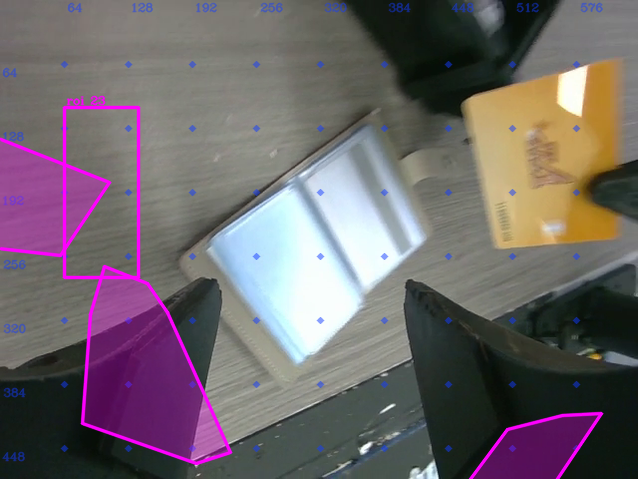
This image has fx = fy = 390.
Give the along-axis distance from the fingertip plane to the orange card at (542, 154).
5.6 centimetres
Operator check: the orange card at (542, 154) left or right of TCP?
right
